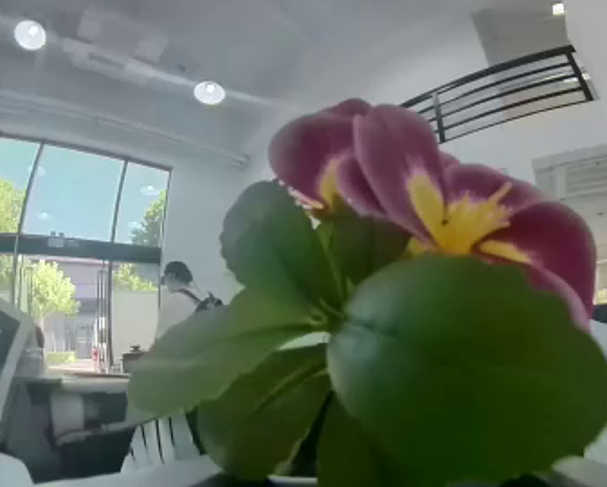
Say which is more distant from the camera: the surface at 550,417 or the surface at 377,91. the surface at 377,91
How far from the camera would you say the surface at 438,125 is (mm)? 2586 millimetres
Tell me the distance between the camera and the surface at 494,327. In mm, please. 51 millimetres
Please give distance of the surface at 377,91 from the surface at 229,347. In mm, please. 4140 millimetres
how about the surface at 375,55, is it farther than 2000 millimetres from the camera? yep
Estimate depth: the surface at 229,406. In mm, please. 83 millimetres
